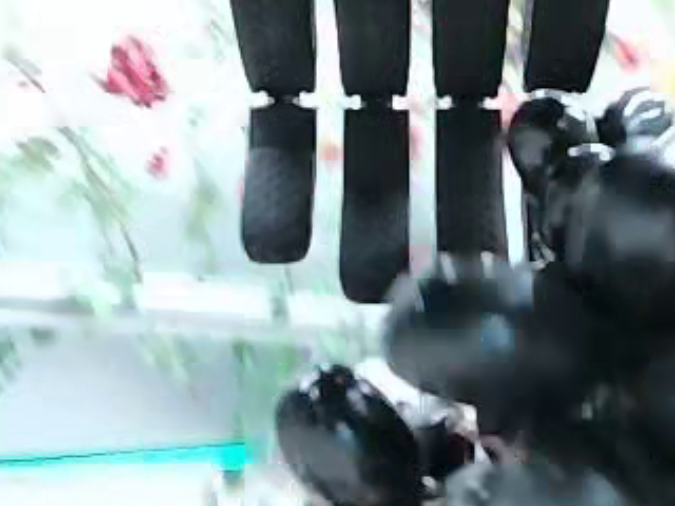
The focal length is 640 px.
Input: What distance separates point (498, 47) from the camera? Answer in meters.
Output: 0.120
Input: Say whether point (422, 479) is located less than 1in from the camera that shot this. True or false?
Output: False
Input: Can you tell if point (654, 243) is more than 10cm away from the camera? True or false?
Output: False
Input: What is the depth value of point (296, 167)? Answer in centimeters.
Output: 13.8
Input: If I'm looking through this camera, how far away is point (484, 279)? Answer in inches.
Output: 3.5
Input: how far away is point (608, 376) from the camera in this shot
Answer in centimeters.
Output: 7.9
